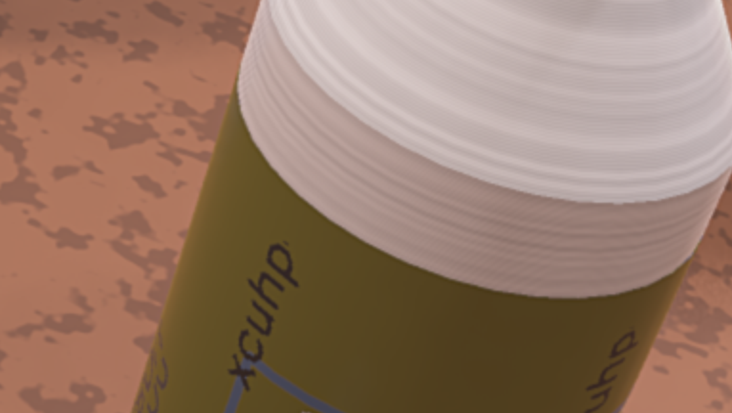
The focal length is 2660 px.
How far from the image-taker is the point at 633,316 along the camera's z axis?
0.325 meters

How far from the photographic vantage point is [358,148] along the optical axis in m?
0.308

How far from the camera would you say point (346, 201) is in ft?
1.022

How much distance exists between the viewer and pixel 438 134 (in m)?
0.304

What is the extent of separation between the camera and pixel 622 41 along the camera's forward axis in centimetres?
30.5

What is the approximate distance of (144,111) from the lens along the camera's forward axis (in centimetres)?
47.5

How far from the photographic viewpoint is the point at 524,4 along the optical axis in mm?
303
